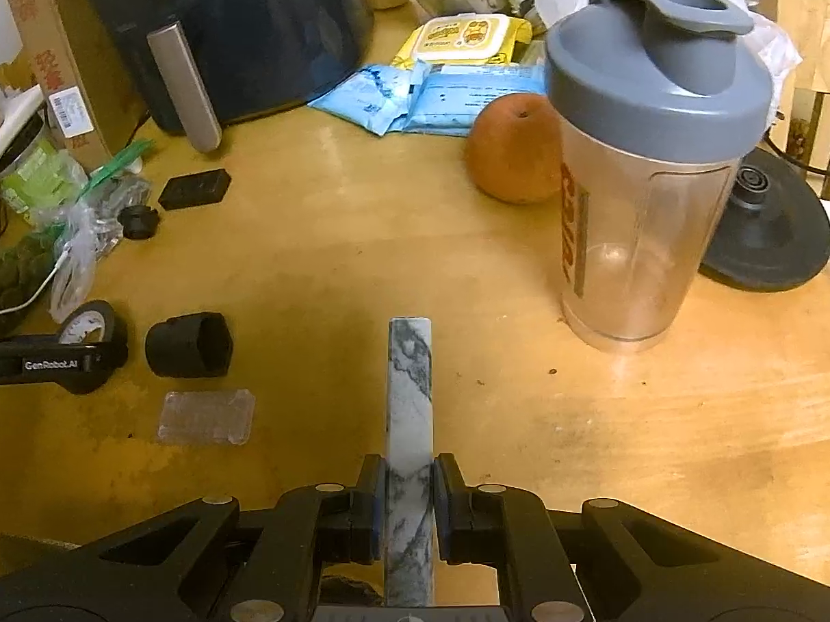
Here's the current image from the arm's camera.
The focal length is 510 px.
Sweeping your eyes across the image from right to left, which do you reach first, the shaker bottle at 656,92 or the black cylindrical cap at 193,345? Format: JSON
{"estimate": "the shaker bottle"}
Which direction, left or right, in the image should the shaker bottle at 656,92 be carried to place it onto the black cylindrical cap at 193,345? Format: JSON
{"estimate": "left"}
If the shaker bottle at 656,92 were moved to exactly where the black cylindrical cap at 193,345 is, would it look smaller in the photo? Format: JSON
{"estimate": "yes"}
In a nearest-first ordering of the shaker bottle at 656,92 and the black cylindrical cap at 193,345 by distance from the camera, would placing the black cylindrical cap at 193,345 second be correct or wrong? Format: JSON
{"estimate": "correct"}
